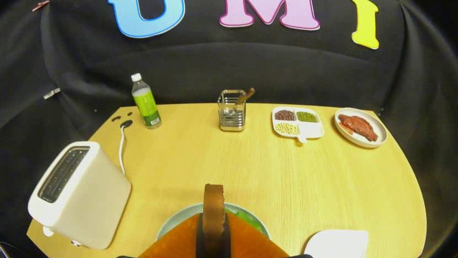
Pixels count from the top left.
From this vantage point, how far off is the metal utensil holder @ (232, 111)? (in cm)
48.6 cm
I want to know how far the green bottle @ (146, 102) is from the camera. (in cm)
53.9 cm
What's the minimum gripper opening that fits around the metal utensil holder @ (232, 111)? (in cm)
7.6 cm
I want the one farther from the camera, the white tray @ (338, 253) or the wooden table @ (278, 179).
the wooden table
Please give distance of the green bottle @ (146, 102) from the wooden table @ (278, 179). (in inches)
18.3 in
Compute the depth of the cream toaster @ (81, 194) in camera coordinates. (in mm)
217 mm
